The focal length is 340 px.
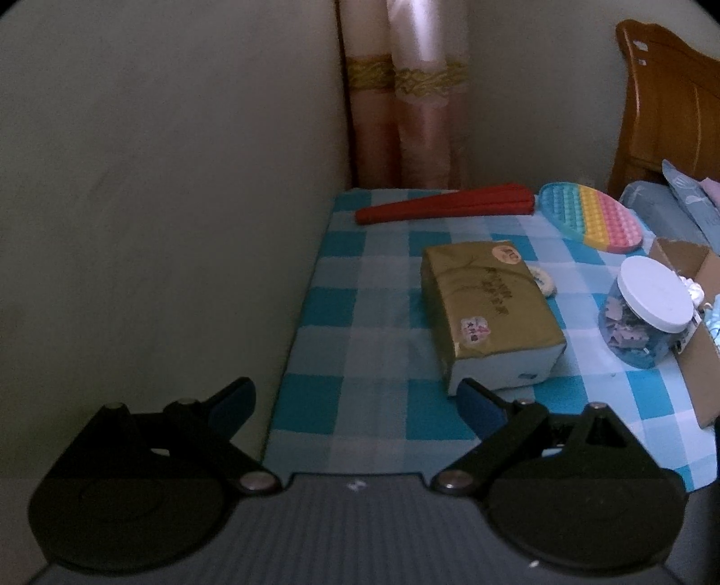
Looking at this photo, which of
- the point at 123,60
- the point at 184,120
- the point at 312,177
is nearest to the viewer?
the point at 123,60

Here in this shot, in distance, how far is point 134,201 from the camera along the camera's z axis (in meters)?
0.11

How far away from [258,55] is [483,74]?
99.0 centimetres

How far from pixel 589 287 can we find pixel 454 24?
488 millimetres

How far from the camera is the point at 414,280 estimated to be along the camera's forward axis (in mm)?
361

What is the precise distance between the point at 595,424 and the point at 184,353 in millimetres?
170

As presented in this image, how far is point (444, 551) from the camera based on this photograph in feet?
0.13

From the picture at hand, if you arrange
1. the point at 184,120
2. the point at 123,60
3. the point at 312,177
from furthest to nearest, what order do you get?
the point at 312,177, the point at 184,120, the point at 123,60

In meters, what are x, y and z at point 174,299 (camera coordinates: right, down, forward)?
(-0.085, -0.001, 0.140)

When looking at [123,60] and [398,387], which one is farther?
[398,387]

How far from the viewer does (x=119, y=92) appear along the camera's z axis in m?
0.08

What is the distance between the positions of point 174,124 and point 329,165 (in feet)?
1.17

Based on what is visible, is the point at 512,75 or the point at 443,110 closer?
the point at 443,110

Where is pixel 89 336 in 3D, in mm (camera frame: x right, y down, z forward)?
(-91, 12, 87)

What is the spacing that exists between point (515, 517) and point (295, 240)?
1.004 feet

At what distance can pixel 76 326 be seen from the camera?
8.1 centimetres

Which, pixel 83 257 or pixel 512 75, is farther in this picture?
pixel 512 75

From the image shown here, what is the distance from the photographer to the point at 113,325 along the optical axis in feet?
0.33

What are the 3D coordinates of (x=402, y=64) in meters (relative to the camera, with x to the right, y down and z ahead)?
(0.074, -0.377, 0.431)

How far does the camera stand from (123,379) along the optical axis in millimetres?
104

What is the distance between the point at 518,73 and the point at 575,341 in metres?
1.01

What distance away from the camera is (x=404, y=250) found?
1.311 feet

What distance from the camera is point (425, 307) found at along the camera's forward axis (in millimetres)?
322
